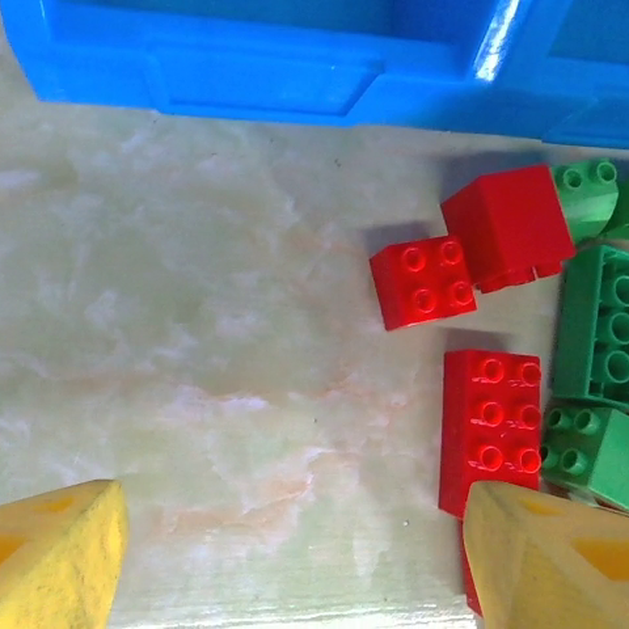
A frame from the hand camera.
How much farther forward along the approach axis is the long red brick @ (x=489, y=409) than the fingertips?
8.4 cm

Which way should the end effector shift to line up with the long red brick @ (x=489, y=409), left or right?
right

